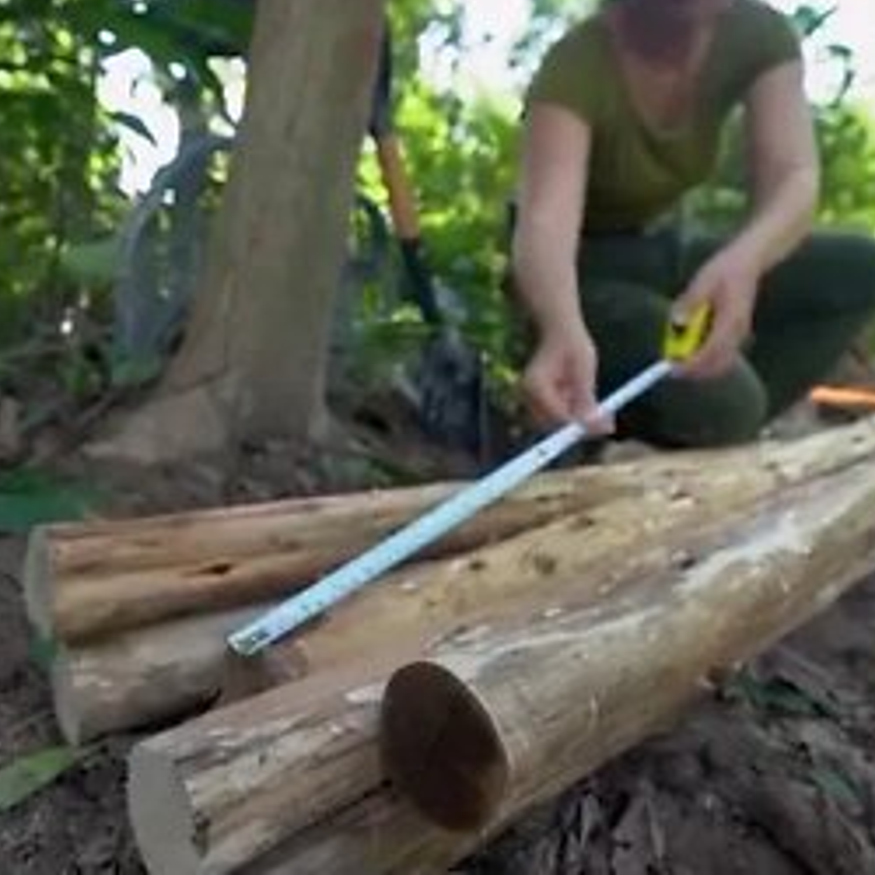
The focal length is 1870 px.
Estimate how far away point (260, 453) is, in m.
2.514
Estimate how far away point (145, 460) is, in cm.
239.7
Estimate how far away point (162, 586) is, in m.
1.785
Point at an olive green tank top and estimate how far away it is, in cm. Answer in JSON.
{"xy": [621, 127], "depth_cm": 260.2}
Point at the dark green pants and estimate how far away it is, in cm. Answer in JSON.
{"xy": [771, 351], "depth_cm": 306.8}
